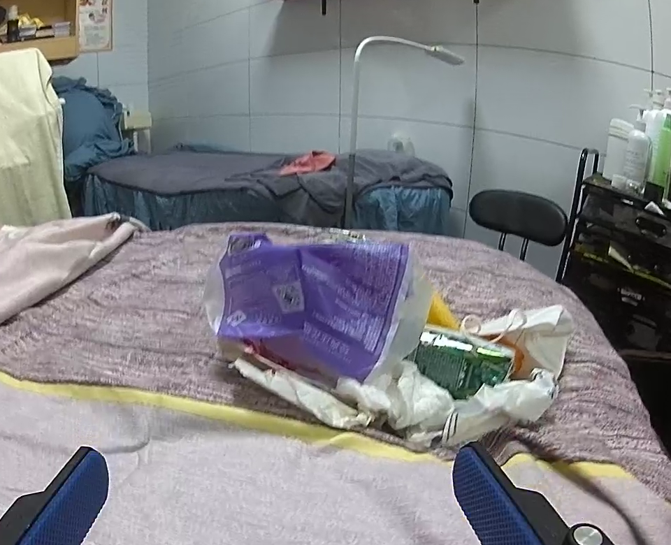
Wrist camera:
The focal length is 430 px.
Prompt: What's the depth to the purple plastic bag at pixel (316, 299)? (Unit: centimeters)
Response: 26.5

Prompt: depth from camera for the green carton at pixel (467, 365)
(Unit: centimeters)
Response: 29.7

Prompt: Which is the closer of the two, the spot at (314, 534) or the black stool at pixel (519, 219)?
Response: spot at (314, 534)

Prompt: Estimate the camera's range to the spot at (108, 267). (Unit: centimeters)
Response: 56.6

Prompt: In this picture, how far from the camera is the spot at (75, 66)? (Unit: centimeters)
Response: 220.7

